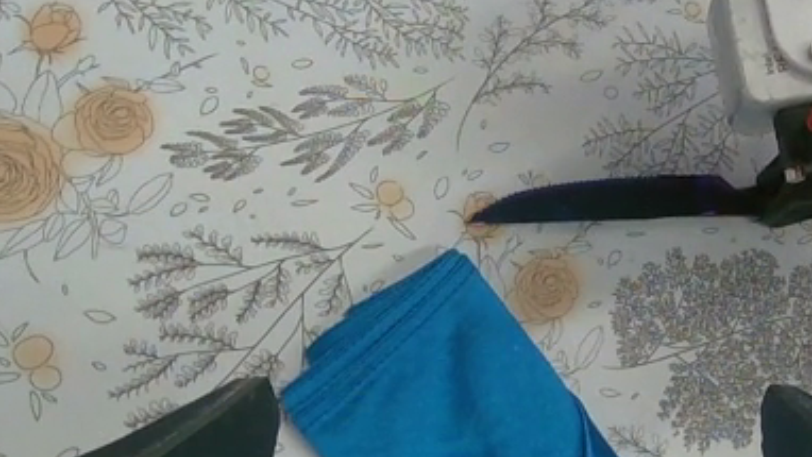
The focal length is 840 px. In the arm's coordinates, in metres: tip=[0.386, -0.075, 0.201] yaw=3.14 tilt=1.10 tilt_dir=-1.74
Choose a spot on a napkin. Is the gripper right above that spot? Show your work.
Napkin: at (428, 398)
Going straight down, the gripper lands at: (383, 434)
Gap right in the picture ≈ 0.017 m
Gap up in the picture ≈ 0.014 m
Picture right, in the arm's axes = (cos(yaw), sin(yaw)) = (cos(3.14), sin(3.14)) = (-1.000, 0.002)
Picture up, in the arm's axes = (-sin(yaw), cos(yaw)) = (-0.002, -1.000)
Move = gap right × picture right + gap up × picture up = 0.017 × (-1.000, 0.002) + 0.014 × (-0.002, -1.000) = (-0.017, -0.014) m
Goal = tip + move = (0.386, -0.075) + (-0.017, -0.014) = (0.369, -0.089) m
Length of the move = √((-0.017)² + (-0.014)²) = 0.022 m
Lined up (within 0.02 m)? 0.022 ≥ 0.02, so no
